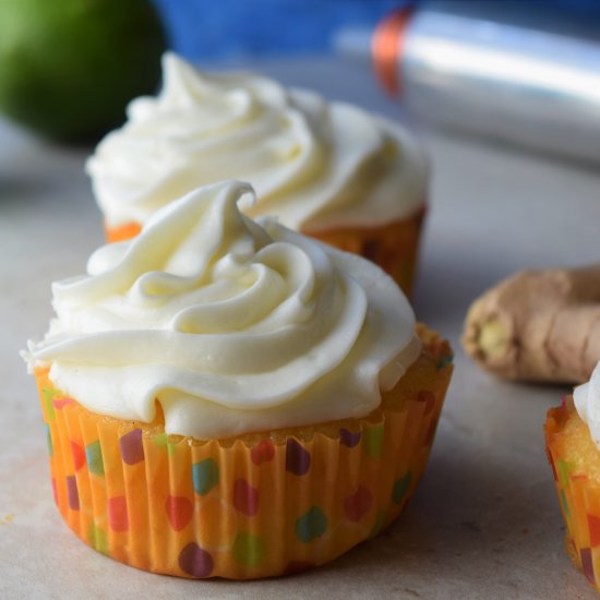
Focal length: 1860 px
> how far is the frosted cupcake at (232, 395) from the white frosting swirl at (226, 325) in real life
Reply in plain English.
The distance is about 1.5 centimetres.
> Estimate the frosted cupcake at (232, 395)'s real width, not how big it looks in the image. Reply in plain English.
Roughly 6.7 centimetres.
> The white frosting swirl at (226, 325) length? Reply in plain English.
Best guess, 6.0 centimetres.
